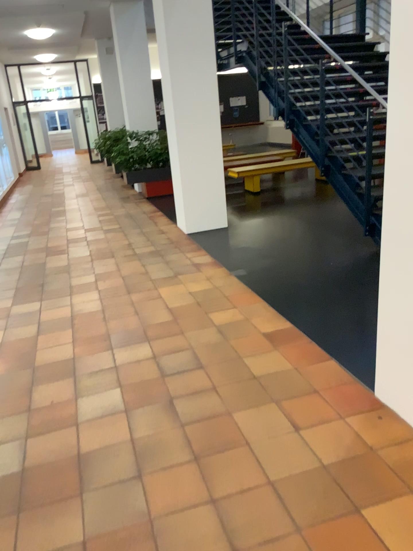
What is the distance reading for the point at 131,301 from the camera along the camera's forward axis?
3.92 meters

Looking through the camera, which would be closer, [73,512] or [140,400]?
[73,512]

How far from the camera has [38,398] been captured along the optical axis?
8.66 feet

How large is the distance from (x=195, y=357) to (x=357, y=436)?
113cm

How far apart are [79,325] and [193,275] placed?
1263 mm

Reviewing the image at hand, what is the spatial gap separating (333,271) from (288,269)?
0.42m

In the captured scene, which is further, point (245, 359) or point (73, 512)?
point (245, 359)

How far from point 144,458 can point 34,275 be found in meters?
3.25

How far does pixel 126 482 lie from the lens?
1952 mm

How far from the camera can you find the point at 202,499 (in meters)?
1.83

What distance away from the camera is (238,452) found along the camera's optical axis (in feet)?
6.77

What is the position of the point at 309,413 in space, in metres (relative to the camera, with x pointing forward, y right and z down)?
(2.30, 0.53, 0.72)

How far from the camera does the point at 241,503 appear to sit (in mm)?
1796

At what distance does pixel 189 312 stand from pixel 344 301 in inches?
47.4

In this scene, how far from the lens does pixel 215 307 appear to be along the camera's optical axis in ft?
11.9

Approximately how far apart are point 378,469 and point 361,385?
24.6 inches

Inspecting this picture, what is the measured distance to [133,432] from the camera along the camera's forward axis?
226cm

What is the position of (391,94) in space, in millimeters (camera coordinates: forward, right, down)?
(1853, 757, -711)

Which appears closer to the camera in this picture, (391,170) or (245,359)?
(391,170)

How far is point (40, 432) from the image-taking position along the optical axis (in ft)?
7.66

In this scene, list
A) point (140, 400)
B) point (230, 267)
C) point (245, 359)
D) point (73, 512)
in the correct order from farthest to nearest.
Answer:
point (230, 267)
point (245, 359)
point (140, 400)
point (73, 512)

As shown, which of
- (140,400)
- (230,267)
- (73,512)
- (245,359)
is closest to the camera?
(73,512)

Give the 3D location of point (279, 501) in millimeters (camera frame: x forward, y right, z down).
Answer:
(1786, 291, 910)
